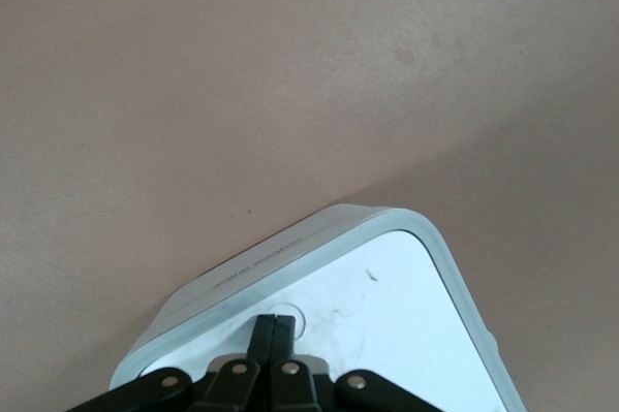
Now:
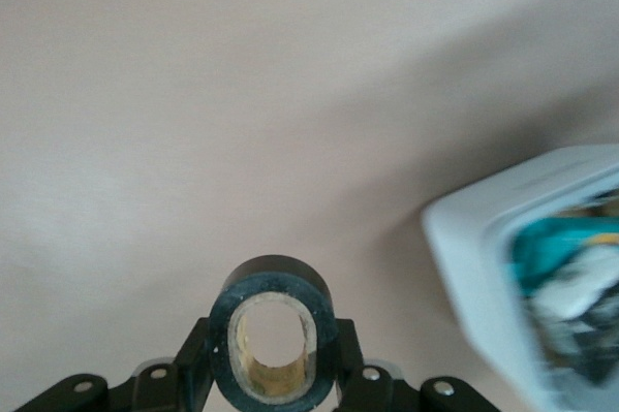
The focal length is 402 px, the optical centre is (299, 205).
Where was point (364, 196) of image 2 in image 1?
[89, 291]
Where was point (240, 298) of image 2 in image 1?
moved
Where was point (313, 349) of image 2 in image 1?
moved
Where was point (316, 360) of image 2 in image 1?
moved
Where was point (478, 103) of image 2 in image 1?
[226, 160]
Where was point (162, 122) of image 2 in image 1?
out of view
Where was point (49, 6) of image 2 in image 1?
out of view
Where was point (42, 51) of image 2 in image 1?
out of view
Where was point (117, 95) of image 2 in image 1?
out of view
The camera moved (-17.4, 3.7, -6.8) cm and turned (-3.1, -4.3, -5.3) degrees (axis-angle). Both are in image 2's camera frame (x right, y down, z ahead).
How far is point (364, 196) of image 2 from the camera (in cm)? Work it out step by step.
Same point in image 1: (89, 291)
Lens distortion: small
Without the rotation = (89, 291) rotated by (3.1, 4.3, 5.3) degrees = (122, 248)
Shift in x = 122 - 364 = -242 px
Pixels from centre = 122 - 299 = -177 px
Depth = (focal length · move right - pixels from centre · move ahead) / shift = (402 · (-17.4) - (-177) · (-6.8)) / (-242) = (-6994.8 - 1203.6) / (-242) = -8198.4 / (-242) = 33.9 cm
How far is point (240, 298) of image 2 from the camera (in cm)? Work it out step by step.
Same point in image 1: it moved, so can't triangulate
Depth by eye ≈ 13.7 cm
